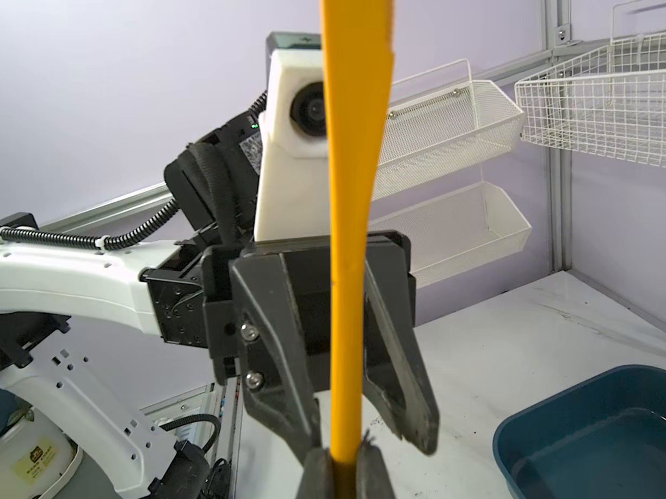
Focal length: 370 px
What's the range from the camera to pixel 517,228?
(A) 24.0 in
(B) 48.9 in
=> A
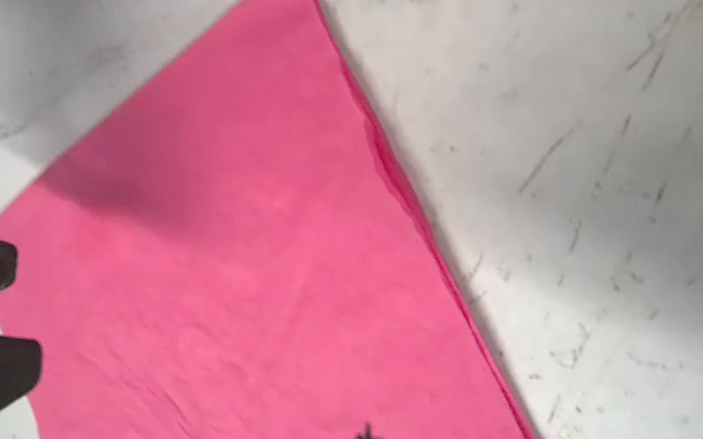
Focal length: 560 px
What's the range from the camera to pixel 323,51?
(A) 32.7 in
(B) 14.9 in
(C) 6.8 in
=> C
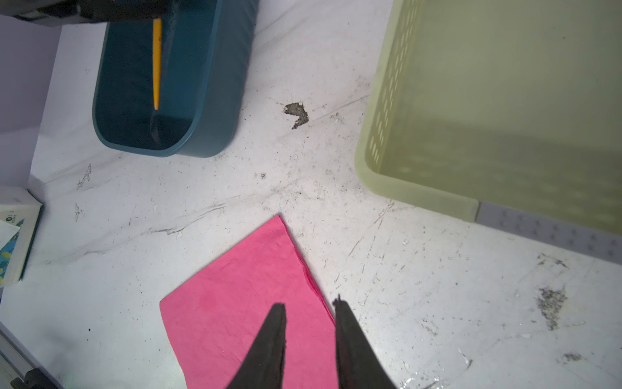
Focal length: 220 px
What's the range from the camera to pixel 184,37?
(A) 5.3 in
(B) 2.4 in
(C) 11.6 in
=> C
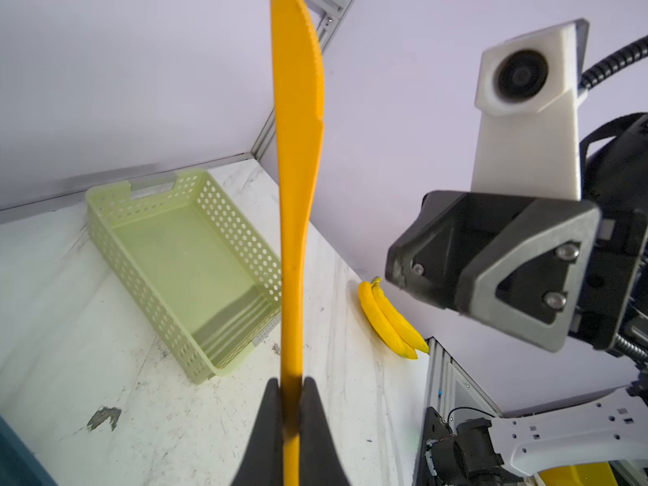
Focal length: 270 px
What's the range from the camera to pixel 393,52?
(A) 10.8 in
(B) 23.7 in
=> B
